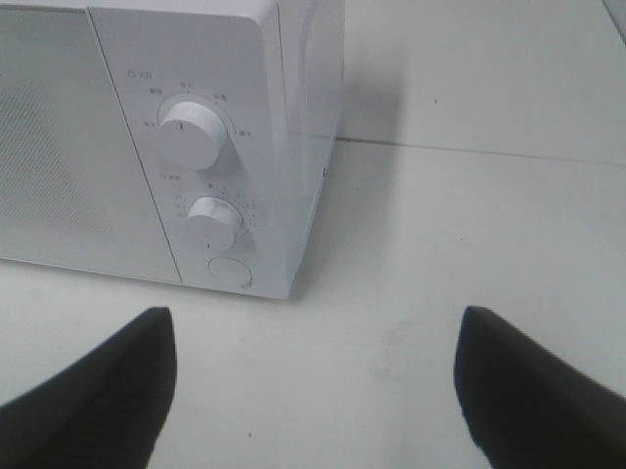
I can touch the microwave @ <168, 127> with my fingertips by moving 3.1 inches left, 0.8 inches up and 6.9 inches forward.
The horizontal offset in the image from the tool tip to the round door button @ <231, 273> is 2.3 inches left.
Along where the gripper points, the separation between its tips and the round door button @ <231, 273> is 9.6 inches.
